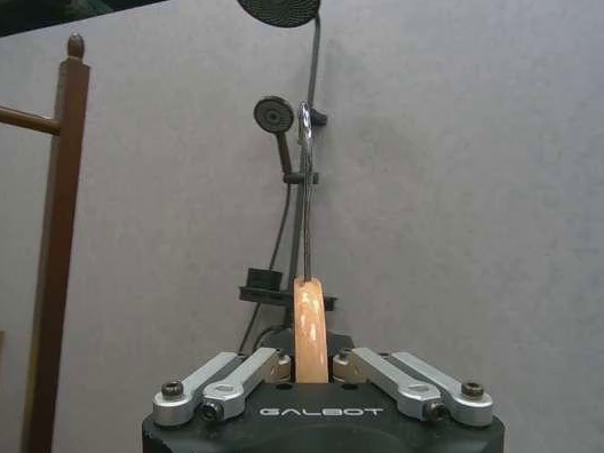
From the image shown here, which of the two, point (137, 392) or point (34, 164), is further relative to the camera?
point (34, 164)

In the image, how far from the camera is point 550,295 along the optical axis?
3.695ft

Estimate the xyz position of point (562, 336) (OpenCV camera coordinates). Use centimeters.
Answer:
(63.5, 27.1, 110.7)

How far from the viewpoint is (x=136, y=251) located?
169.6 cm

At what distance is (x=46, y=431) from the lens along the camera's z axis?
655mm

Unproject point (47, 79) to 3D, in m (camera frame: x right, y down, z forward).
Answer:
(-1.192, -0.689, 2.064)

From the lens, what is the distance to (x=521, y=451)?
3.652 ft

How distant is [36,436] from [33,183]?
1699 millimetres

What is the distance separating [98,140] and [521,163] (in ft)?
5.20

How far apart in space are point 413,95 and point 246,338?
0.90 meters

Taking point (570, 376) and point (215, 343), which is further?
point (215, 343)

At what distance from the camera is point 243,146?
1535mm

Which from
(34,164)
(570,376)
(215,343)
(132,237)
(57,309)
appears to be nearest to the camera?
(57,309)

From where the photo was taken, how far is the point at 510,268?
45.98 inches

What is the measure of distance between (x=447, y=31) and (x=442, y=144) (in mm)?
326

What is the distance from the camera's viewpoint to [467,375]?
1.18 m

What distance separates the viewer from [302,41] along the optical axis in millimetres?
1483

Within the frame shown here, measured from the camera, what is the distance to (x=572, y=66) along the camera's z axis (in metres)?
1.16

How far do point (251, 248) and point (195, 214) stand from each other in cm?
26.7

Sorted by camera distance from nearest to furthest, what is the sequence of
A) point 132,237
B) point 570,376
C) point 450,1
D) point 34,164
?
point 570,376 → point 450,1 → point 132,237 → point 34,164

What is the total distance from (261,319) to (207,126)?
2.346ft

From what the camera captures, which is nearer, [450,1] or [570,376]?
[570,376]

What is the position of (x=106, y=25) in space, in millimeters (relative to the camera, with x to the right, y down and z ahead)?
(-834, -858, 1901)
